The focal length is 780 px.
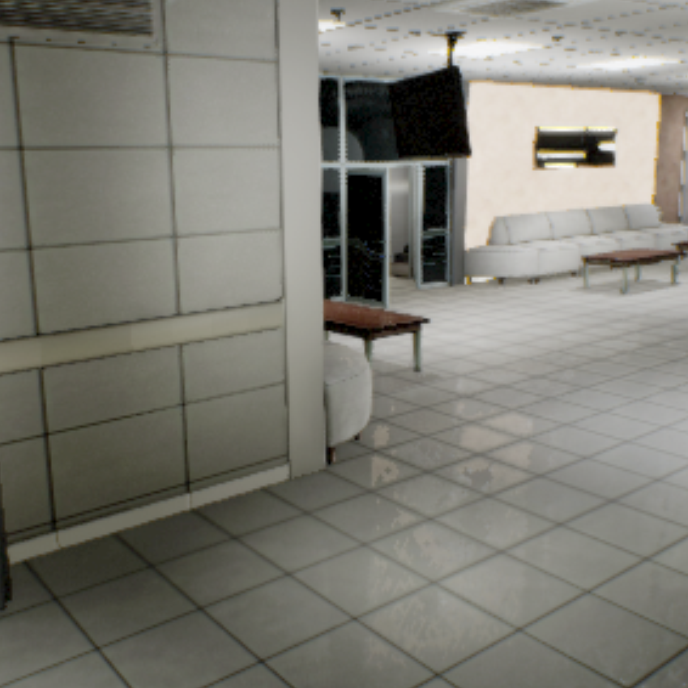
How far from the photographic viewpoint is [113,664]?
124 inches

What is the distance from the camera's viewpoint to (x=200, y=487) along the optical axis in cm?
466

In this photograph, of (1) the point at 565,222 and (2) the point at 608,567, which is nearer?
(2) the point at 608,567

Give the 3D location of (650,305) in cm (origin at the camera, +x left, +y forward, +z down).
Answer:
(-421, 1121, -55)

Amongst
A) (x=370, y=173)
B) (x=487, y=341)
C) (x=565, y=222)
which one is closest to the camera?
(x=487, y=341)

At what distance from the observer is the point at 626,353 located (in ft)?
27.6

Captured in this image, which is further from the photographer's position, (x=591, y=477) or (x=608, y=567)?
(x=591, y=477)

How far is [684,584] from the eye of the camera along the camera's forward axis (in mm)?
3841

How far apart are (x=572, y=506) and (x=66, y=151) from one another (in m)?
3.44

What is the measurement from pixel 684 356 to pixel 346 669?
6283mm

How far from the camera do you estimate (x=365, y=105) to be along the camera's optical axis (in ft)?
37.8

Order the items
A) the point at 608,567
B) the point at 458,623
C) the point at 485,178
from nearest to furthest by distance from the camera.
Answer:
the point at 458,623, the point at 608,567, the point at 485,178

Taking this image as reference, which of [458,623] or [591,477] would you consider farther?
[591,477]

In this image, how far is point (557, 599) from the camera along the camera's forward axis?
3.70 meters

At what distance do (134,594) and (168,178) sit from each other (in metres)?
2.17

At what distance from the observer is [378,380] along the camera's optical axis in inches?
292

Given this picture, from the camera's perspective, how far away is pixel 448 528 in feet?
14.4

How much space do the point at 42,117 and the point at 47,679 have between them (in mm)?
2558

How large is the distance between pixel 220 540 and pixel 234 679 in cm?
119

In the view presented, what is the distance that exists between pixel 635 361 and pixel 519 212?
6.50m

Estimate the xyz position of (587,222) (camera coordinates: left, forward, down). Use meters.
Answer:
(-4.49, 14.98, -2.29)

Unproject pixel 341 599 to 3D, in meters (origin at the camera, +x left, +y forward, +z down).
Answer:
(0.03, 3.66, 1.19)

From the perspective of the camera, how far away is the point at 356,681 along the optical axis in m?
3.08
